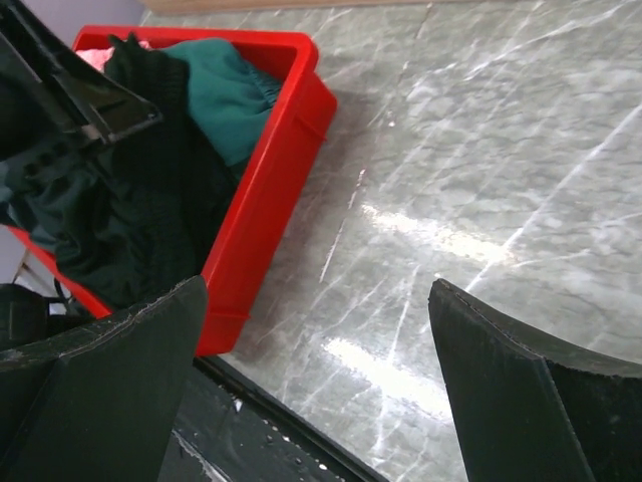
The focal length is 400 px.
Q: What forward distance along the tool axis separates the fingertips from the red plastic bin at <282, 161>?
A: 175 millimetres.
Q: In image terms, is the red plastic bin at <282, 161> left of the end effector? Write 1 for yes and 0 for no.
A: 1
